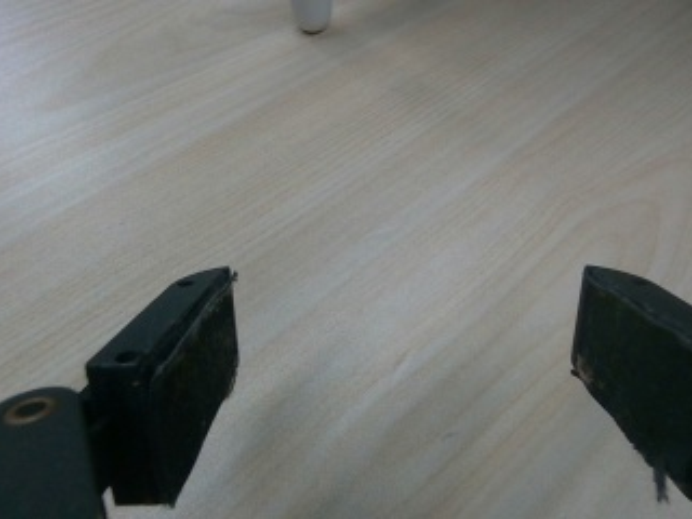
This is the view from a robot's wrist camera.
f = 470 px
Prompt: Which is closer: the surface at (x=180, y=107), the surface at (x=613, y=22)?
Response: the surface at (x=180, y=107)

Prompt: how far is it the surface at (x=98, y=420) to the surface at (x=613, y=22)
Roughly is fine.
Response: 26cm

Prompt: Taking 10cm as the threshold, is the surface at (x=98, y=420) beyond it from the camera? Write 1 for yes and 0 for no.
Response: 0

Prompt: Could you estimate how far the surface at (x=1, y=169) is from the camera? Roughly is fine.
Response: 17cm

Prompt: how far away is the surface at (x=554, y=334) from the camera in this shot
Roughly is fine.
Response: 13cm

Prompt: How far into the scene is the surface at (x=247, y=340), counting from the camera? Roughly is fine.
Response: 13cm

Prompt: Depth to the surface at (x=619, y=81), please. Roughly is fine.
Response: 19cm

